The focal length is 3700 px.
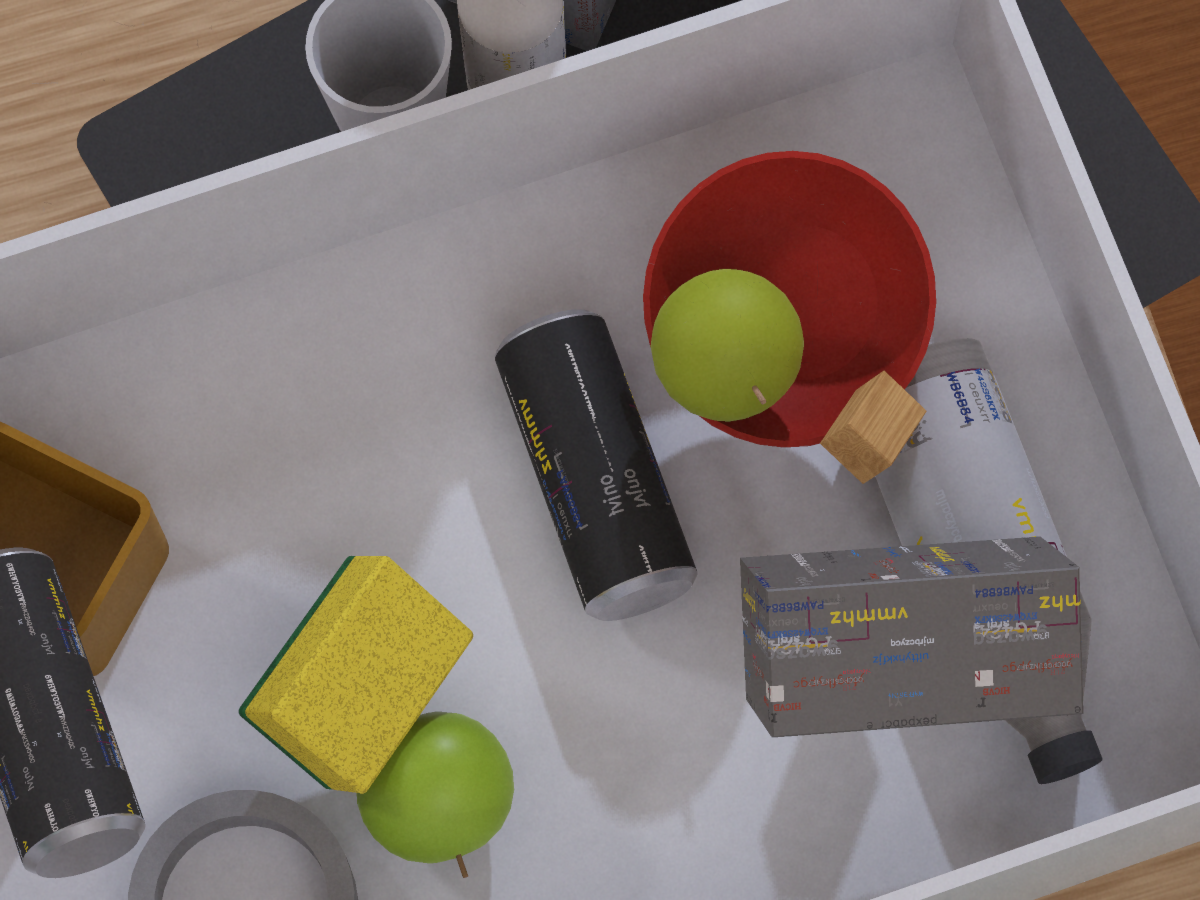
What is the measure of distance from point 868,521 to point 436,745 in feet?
0.77

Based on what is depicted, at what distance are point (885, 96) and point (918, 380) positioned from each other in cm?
17.5

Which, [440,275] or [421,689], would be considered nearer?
[421,689]

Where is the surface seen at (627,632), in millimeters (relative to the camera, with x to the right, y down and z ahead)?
(12, 82, 1669)

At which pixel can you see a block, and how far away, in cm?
(873, 427), 157.8 cm

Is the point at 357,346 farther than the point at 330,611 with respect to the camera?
Yes

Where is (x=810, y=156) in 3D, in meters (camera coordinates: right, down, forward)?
(0.092, -0.129, 1.620)

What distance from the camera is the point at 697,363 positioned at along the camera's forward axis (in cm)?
158.4

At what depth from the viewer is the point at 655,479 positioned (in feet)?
5.40

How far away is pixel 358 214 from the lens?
169.5 cm

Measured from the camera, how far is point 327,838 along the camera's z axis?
1.62 metres

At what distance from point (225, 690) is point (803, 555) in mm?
277

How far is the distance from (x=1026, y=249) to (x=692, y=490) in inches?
7.66

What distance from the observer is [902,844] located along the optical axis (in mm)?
1640

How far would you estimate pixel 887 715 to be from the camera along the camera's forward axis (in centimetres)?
152.4

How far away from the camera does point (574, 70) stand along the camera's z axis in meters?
1.62

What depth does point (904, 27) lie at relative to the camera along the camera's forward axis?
5.606 ft

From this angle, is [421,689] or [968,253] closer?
[421,689]
